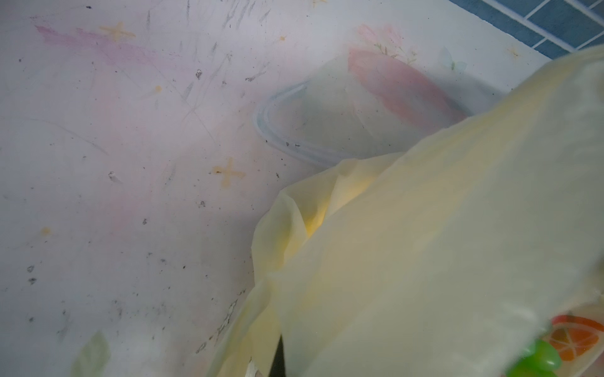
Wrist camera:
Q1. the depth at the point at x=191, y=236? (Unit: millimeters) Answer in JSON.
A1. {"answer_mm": 145}

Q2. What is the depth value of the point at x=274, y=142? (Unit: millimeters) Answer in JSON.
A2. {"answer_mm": 178}

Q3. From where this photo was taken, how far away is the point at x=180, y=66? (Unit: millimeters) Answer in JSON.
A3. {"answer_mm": 171}

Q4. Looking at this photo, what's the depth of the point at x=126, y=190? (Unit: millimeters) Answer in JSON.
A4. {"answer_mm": 141}

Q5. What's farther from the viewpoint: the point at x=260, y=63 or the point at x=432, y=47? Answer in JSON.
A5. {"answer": "point at x=432, y=47"}

